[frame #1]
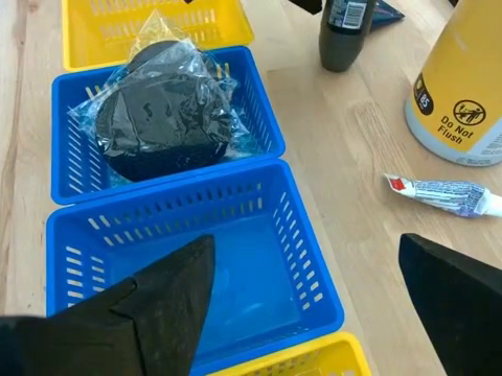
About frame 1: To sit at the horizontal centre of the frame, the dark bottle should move left.
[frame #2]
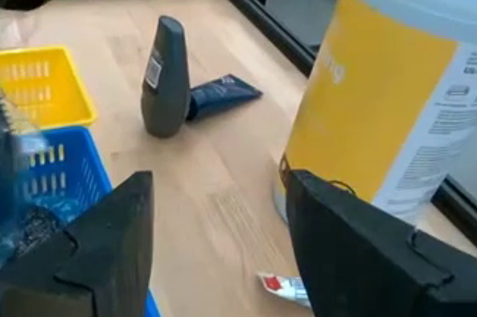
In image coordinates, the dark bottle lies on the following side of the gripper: left.
